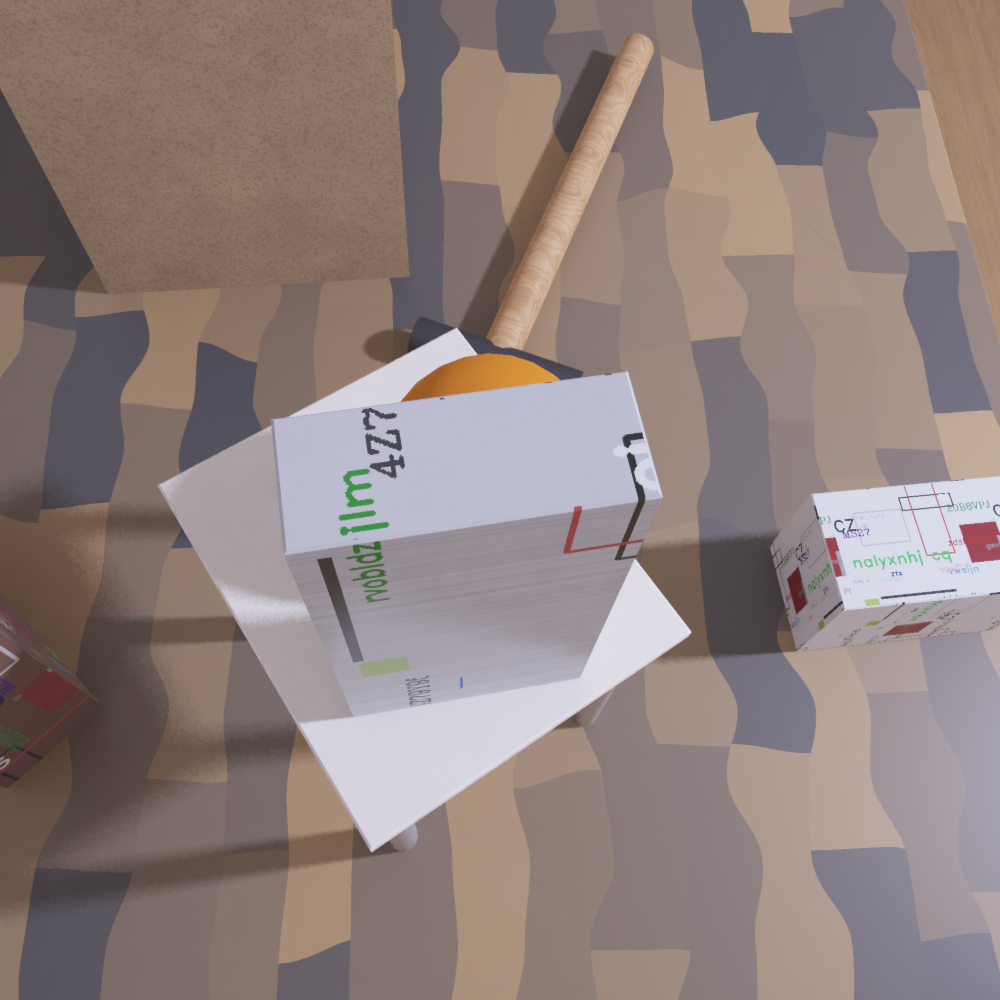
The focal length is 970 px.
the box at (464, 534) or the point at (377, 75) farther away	the point at (377, 75)
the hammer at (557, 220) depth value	65.5 centimetres
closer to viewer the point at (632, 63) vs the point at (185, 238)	the point at (185, 238)
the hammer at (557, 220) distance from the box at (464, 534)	47.9 centimetres
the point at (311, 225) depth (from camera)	60.5 centimetres
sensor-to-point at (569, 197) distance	66.4 centimetres
